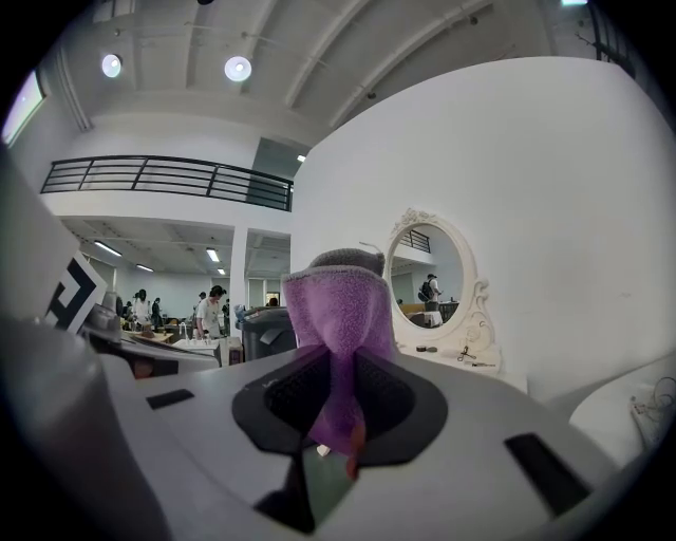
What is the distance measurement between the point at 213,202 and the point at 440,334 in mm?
3201

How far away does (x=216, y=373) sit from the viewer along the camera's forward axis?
0.177ft

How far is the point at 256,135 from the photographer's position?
2.895 m

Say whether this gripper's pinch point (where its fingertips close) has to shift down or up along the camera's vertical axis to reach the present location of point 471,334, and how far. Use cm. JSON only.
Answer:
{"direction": "down", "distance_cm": 22.2}

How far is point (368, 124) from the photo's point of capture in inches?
45.41

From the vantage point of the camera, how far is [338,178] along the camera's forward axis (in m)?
1.498

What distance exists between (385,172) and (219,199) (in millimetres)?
2604

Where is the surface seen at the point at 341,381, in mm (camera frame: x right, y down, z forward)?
(0, 76, 95)

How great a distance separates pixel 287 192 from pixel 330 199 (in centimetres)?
193.1

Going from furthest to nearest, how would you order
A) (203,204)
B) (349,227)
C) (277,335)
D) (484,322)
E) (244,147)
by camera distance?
(244,147) → (203,204) → (349,227) → (277,335) → (484,322)

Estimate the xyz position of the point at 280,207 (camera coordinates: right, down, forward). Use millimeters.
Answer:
(-1214, -1227, 2956)

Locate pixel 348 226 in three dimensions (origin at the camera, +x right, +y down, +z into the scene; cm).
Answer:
(5.5, -35.8, 131.6)

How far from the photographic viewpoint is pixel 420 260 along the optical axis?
824mm

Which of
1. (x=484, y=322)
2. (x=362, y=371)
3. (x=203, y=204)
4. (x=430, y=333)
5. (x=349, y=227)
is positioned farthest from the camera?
(x=203, y=204)

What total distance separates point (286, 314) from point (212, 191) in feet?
9.161

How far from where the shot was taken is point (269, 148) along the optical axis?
10.651ft

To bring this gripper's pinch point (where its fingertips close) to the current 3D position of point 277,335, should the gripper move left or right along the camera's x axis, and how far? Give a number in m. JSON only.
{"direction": "left", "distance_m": 0.396}

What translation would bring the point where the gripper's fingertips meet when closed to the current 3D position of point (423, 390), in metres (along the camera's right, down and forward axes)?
(0.041, -0.003, -0.054)

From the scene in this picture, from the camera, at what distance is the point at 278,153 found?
336.4 centimetres

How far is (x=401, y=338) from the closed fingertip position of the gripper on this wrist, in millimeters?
874

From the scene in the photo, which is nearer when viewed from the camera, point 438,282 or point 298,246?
point 438,282

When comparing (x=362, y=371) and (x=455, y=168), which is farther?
(x=455, y=168)

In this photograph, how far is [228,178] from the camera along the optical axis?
7.879 ft

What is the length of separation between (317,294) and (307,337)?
0.034 meters

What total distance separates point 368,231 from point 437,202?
511mm

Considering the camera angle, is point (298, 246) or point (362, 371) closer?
point (362, 371)

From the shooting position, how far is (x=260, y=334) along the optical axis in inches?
35.94
